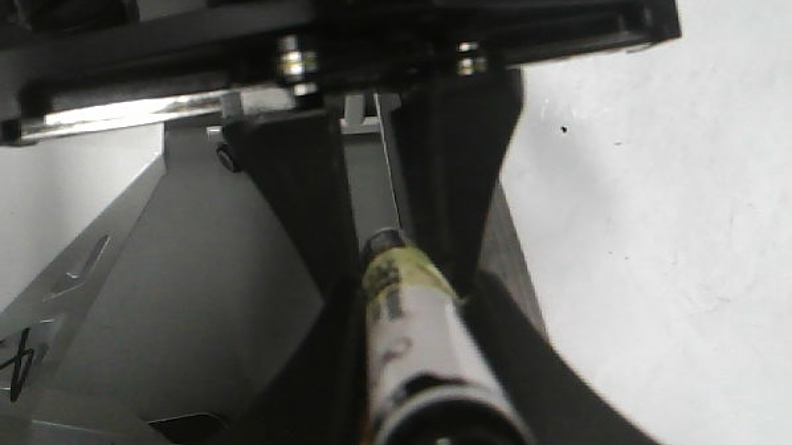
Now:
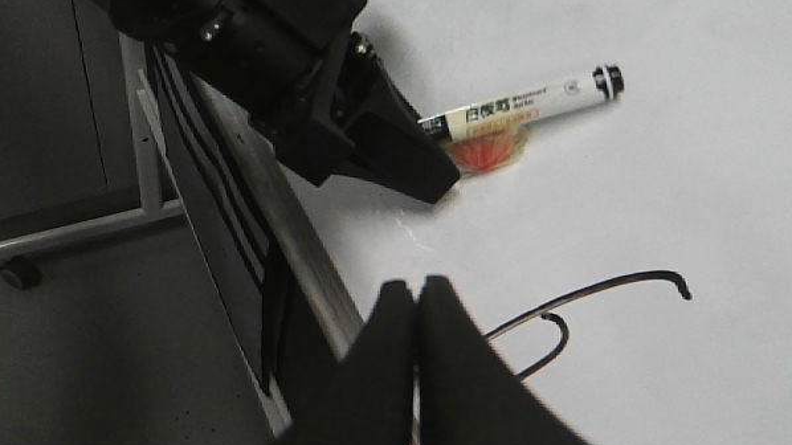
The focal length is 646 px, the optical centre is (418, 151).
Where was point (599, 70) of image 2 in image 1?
out of view
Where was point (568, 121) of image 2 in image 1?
out of view
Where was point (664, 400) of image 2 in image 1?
out of view
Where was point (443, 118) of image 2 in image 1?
moved
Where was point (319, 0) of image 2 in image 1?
moved
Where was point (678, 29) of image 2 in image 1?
out of view
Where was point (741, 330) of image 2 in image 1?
out of view
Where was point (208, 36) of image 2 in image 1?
moved
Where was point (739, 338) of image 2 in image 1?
out of view
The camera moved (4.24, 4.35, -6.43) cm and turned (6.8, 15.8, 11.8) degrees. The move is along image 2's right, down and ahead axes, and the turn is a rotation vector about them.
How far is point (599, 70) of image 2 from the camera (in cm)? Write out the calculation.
In image 1: out of view, so can't triangulate
Estimated depth ~ 30.3 cm
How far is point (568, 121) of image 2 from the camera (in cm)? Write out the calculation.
In image 1: out of view, so can't triangulate
Estimated depth ~ 30.4 cm
